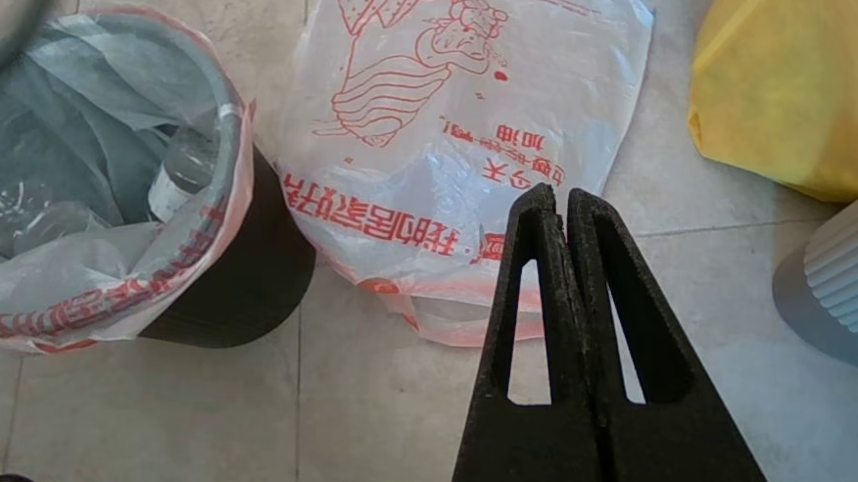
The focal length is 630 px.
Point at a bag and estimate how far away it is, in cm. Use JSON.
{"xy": [470, 61], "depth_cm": 63.6}
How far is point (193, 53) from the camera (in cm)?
45.1
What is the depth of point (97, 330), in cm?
41.1
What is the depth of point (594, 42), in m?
0.700
